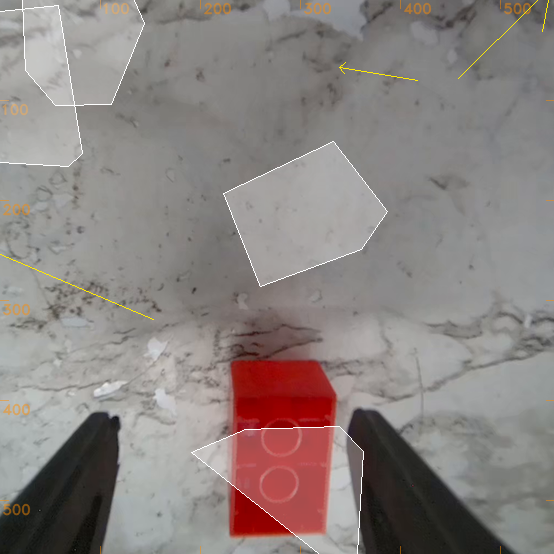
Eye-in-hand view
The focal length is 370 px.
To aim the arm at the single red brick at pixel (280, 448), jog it 2 cm right and 2 cm down.
